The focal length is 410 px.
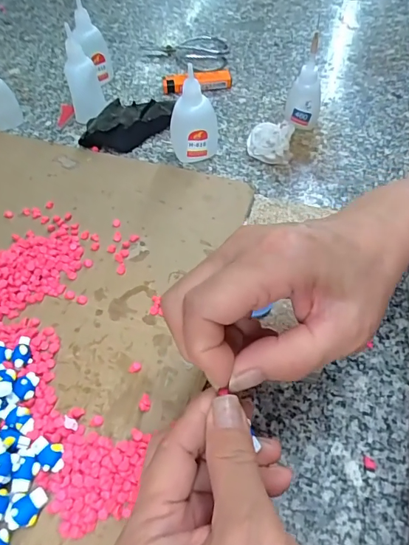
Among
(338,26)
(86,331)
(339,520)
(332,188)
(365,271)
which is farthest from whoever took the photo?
(338,26)

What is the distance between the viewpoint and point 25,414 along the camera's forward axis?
9.92 inches

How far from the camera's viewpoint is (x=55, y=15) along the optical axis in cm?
60.0

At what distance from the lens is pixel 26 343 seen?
280mm

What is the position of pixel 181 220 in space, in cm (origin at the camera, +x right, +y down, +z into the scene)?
(-2.0, -4.5, 35.8)

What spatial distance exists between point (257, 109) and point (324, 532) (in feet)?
1.318

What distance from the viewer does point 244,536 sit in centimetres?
14.0

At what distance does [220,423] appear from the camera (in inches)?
7.09

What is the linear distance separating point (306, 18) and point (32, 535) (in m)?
0.677

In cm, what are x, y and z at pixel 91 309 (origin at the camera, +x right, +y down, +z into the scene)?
(-8.4, 2.8, 30.6)

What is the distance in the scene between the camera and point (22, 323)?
297 mm

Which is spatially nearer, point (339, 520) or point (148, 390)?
point (339, 520)

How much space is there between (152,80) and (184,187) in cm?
20.0

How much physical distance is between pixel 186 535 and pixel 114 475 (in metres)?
0.091

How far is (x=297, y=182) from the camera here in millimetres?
391

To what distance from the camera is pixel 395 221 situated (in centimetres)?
21.3

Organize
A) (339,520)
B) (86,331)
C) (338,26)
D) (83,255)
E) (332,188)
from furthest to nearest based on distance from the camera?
1. (338,26)
2. (332,188)
3. (83,255)
4. (86,331)
5. (339,520)

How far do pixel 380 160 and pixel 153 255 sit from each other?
250 mm

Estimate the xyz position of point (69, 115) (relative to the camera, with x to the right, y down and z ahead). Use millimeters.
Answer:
(-149, -173, 450)

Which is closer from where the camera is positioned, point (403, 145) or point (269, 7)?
point (403, 145)

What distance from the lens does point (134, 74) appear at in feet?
1.651

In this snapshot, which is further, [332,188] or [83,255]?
[332,188]

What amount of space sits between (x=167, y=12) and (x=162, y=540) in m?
0.666
